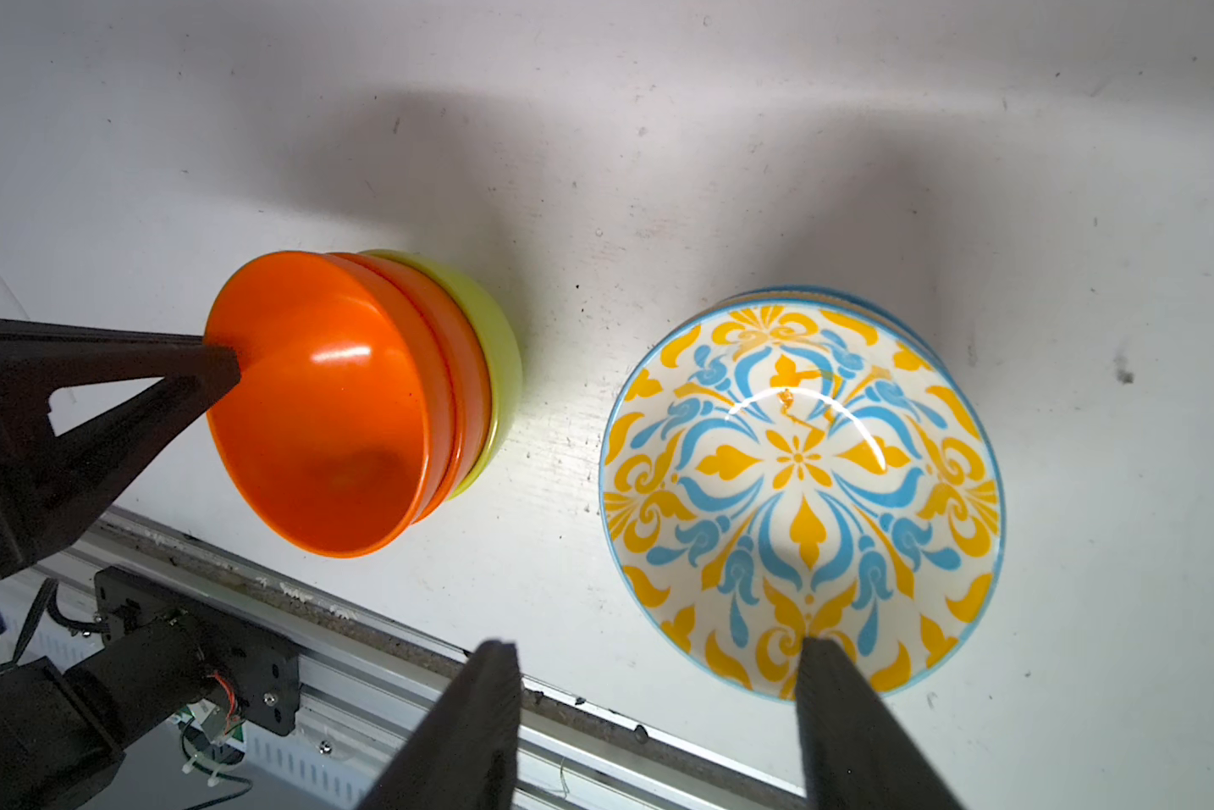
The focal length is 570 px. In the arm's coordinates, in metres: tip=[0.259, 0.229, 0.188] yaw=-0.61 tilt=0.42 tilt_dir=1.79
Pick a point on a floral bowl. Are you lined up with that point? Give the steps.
Floral bowl: at (799, 486)
Where the gripper would land: (766, 427)
Gap right in the image: about 0.013 m
Gap up in the image: about -0.022 m
Image right, in the arm's axes = (cos(yaw), sin(yaw)) = (cos(-0.61), sin(-0.61)) = (0.820, -0.573)
Image up, in the arm's axes = (-sin(yaw), cos(yaw)) = (0.573, 0.820)
Move = gap right * image right + gap up * image up = 0.013 * (0.820, -0.573) + (-0.022) * (0.573, 0.820) = (-0.002, -0.025) m
Target = tip + move = (0.259, 0.229) + (-0.002, -0.025) = (0.257, 0.204) m
Distance to move = sqrt((-0.002)^2 + (-0.025)^2) = 0.025 m
Lined up (within 0.02 m)? 0.025 >= 0.02, so no
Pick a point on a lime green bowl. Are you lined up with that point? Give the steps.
Lime green bowl: at (498, 335)
Where the gripper would land: (766, 427)
Gap right in the image: about -0.128 m
Gap up in the image: about 0.022 m
Image right, in the arm's axes = (cos(yaw), sin(yaw)) = (cos(-0.61), sin(-0.61)) = (0.820, -0.573)
Image up, in the arm's axes = (-sin(yaw), cos(yaw)) = (0.573, 0.820)
Move = gap right * image right + gap up * image up = -0.128 * (0.820, -0.573) + 0.022 * (0.573, 0.820) = (-0.092, 0.091) m
Target = tip + move = (0.259, 0.229) + (-0.092, 0.091) = (0.167, 0.320) m
Distance to move = sqrt((-0.092)^2 + 0.091^2) = 0.129 m
Lined up (within 0.02 m)? 0.129 >= 0.02, so no
